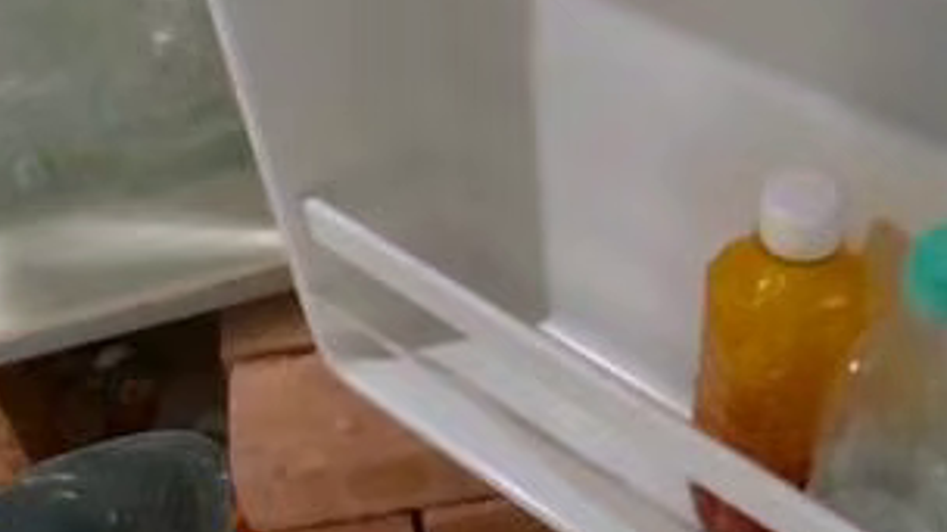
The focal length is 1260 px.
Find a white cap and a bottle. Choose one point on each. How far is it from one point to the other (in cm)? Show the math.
White cap: pixel (802, 225), depth ≈ 43.0 cm
Bottle: pixel (914, 412), depth ≈ 43.6 cm
Difference across the image ≈ 7.6 cm
Depth difference = 43.6 − 43.0 = 0.6 cm
Straight-line distance = √(difference across the image² + depth difference²) = √(7.6² + 0.6²) = 7.6 cm
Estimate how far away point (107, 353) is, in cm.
93.1
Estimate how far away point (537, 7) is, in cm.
49.5
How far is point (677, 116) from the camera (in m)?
0.484
